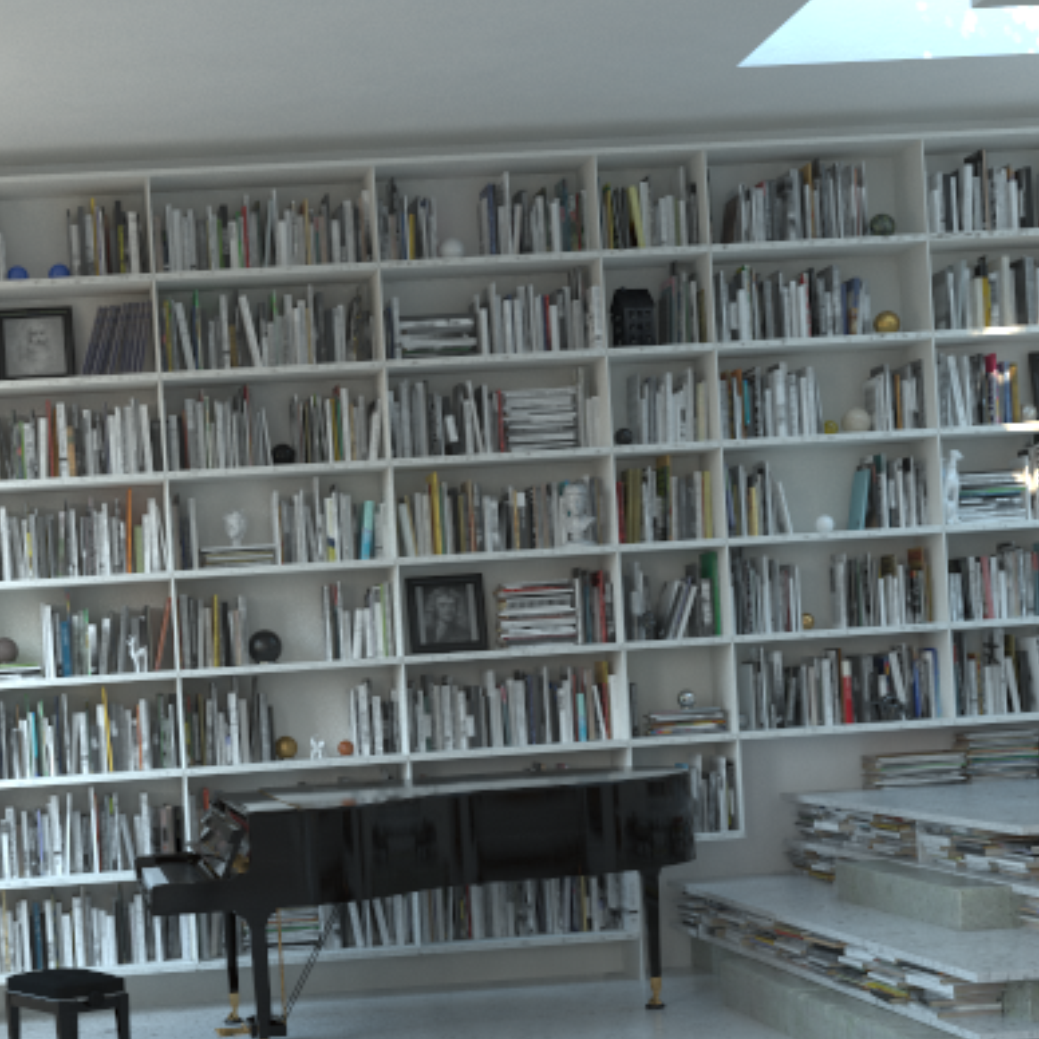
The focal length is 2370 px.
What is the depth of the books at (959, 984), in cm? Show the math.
Opposite edges: (906, 977), (1002, 994)
True size ≈ 27.2 cm
Size in pixels = √((1002 − 906)² + (994 − 977)²) = 97 px
Depth = focal length × true size / size in pixels = 2370 × 27.2 / 97 = 664.6 cm
